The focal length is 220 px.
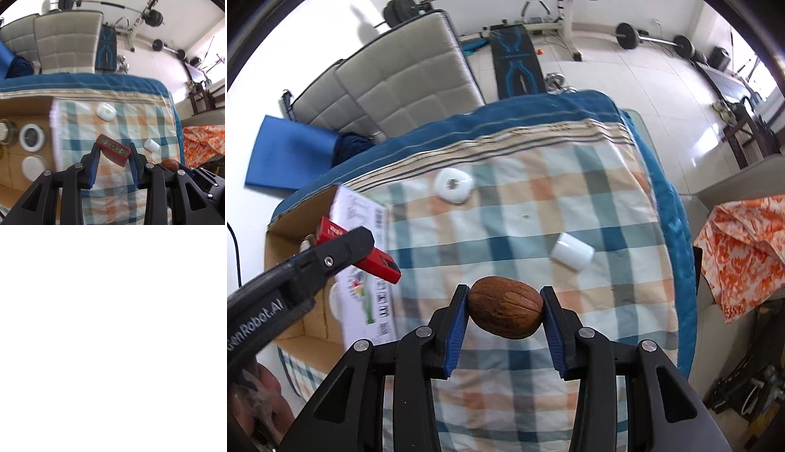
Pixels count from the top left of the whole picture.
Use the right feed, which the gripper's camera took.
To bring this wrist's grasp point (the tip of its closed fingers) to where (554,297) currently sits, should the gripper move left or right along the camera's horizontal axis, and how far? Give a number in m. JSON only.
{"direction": "right", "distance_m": 0.024}

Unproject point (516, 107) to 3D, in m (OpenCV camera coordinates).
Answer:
(0.020, -0.189, 0.270)

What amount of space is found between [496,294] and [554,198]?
0.182 meters

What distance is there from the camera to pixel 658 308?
0.201 meters

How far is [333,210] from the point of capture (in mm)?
189

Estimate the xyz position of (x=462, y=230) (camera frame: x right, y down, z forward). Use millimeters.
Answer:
(-52, -7, 272)

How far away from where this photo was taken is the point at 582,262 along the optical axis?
0.222 meters

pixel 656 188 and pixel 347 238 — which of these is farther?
pixel 656 188

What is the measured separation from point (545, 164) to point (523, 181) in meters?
0.036

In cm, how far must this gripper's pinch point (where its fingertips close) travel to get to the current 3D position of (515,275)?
12.2

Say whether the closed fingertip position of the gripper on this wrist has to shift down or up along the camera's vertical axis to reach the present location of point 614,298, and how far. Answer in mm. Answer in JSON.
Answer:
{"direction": "down", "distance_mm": 38}

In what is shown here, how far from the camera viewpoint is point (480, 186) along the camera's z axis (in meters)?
0.275

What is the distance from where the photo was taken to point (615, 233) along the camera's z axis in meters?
0.228

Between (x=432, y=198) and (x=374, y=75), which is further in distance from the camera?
(x=374, y=75)

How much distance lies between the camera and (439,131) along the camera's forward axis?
295 millimetres

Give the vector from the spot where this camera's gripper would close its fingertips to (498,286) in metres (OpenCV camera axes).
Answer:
(-0.003, -0.012, -0.028)

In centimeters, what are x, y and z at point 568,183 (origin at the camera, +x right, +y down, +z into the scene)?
(7.9, -6.4, 24.6)

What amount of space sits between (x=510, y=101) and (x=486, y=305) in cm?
30.3

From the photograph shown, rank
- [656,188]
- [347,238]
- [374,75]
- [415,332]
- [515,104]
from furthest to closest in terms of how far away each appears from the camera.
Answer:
[374,75] → [515,104] → [656,188] → [347,238] → [415,332]

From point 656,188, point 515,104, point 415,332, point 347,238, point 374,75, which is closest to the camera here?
point 415,332

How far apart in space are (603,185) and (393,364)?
26.0cm

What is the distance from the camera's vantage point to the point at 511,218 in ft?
0.858

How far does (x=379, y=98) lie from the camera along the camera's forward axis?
0.501m

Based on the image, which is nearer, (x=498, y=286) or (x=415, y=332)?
(x=415, y=332)

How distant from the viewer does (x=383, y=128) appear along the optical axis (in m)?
0.625

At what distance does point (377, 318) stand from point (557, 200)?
27.9cm

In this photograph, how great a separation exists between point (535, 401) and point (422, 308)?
198 mm
